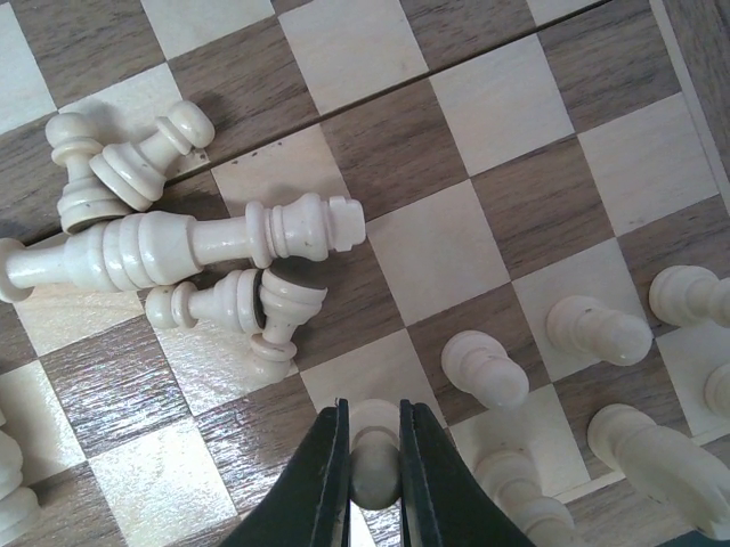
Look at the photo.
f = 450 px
point (x=311, y=199) camera range (inches) ... 4.0
sensor-to-point (x=583, y=414) distance (inches) ... 4.7
point (x=29, y=205) observed depth (inches) ... 4.5
Euclidean point (x=538, y=133)–point (x=274, y=143) (inches) ... 2.7
point (x=658, y=406) depth (inches) ... 4.8
